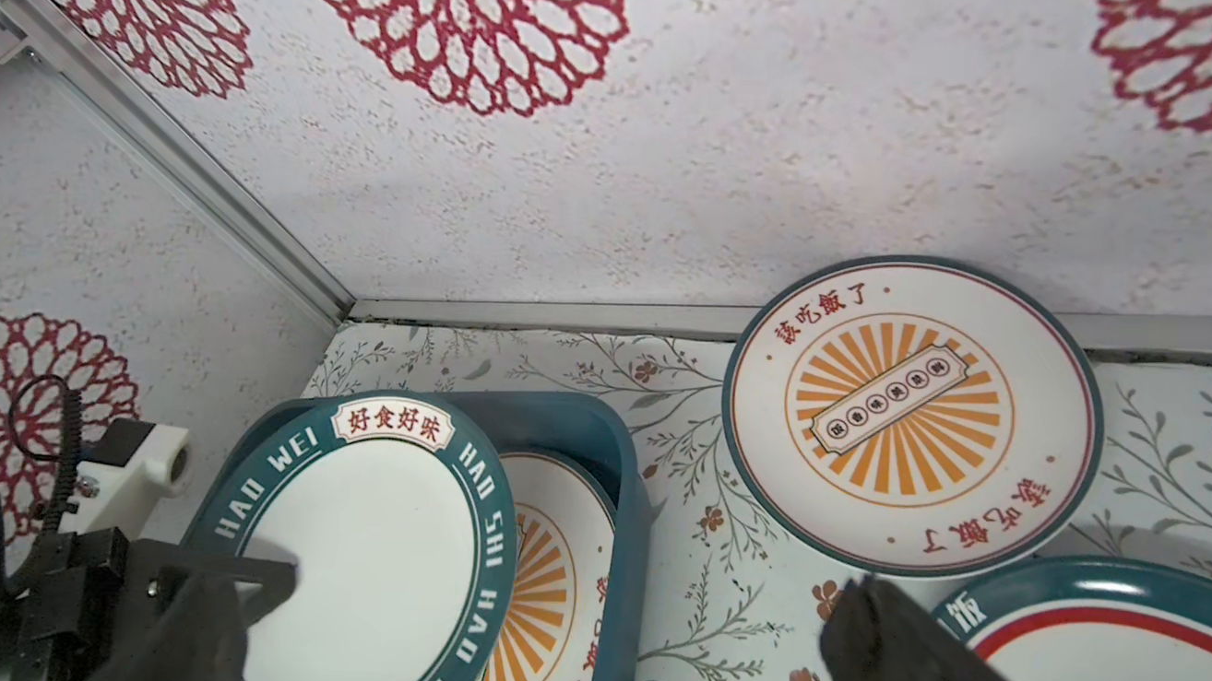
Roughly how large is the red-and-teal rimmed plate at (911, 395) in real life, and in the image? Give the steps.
Real size: about 17.5 cm
Edges: (912, 256), (912, 576)
Size in pixels = 576 - 256 = 320 px
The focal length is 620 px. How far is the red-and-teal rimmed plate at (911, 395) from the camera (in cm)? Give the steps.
Distance from the camera = focal length * real size / size in pixels = 620 * 17.5 / 320 = 33.9 cm
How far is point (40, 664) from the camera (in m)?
0.26
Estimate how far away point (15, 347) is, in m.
0.50
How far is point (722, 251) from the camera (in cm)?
43.8
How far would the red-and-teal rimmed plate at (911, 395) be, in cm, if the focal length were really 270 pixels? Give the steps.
Distance from the camera = focal length * real size / size in pixels = 270 * 17.5 / 320 = 14.8 cm
